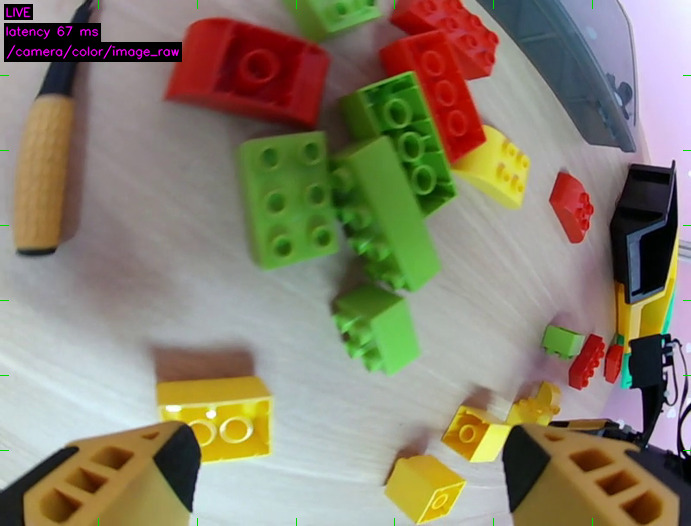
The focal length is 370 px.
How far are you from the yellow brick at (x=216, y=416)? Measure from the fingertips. about 6.8 cm
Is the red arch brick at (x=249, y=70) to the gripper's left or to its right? left
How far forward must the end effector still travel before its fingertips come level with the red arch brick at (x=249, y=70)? about 7.6 cm
